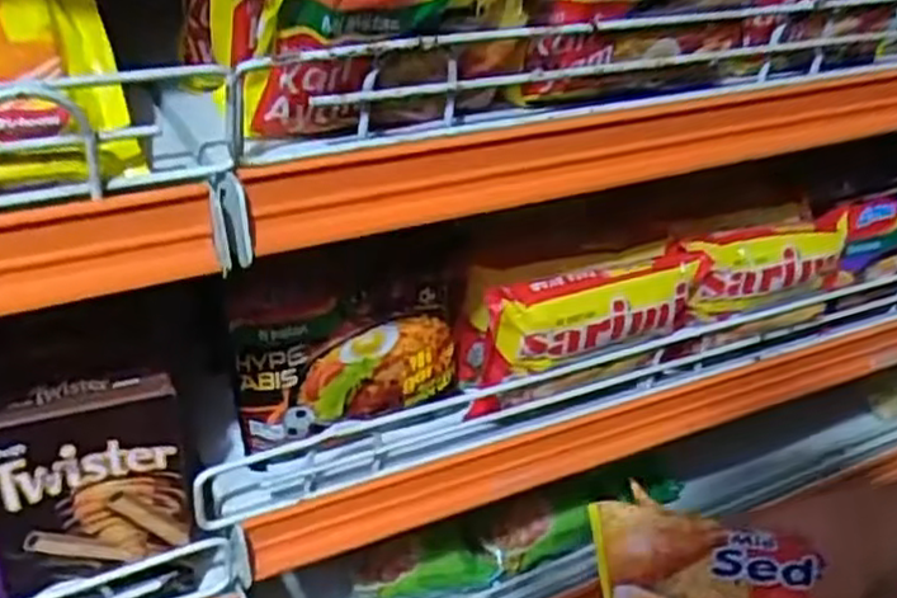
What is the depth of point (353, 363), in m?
0.460
